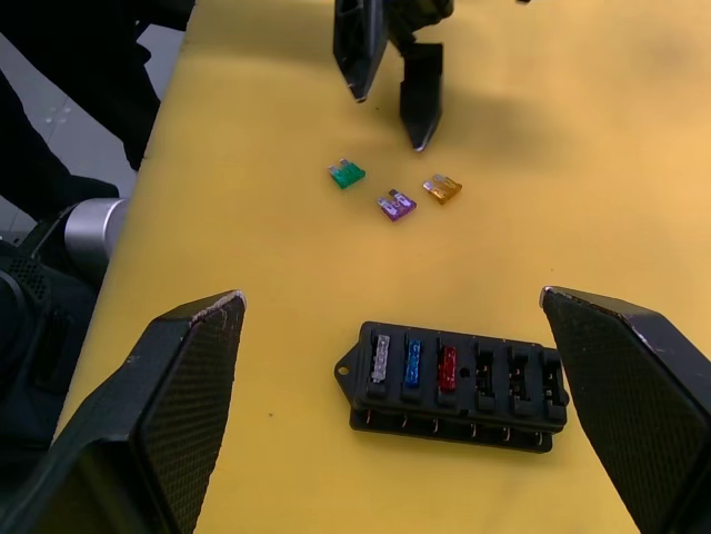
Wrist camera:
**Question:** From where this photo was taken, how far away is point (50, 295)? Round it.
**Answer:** The camera is 12 inches from point (50, 295).

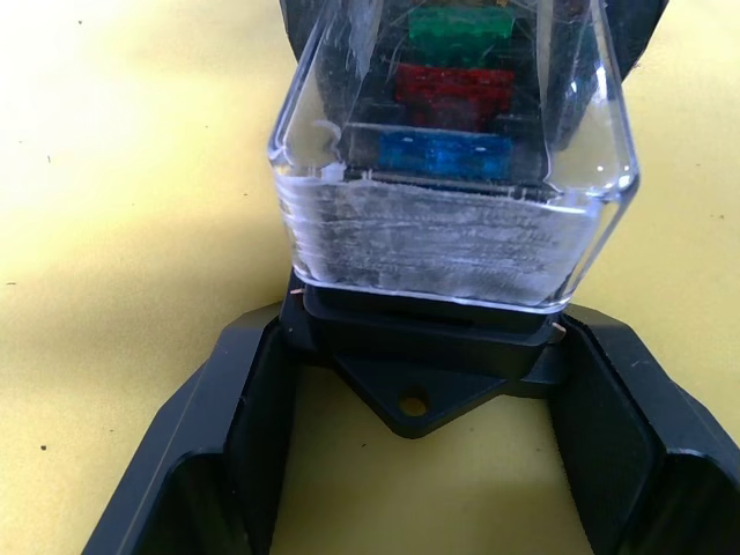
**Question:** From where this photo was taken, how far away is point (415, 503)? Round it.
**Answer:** The camera is 3 inches from point (415, 503).

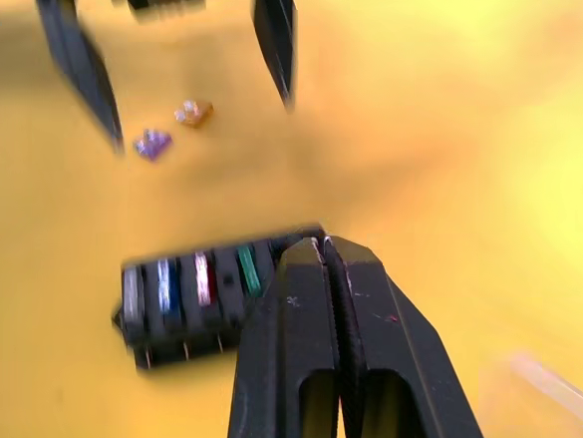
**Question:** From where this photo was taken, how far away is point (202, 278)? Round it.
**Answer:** The camera is 6 inches from point (202, 278).

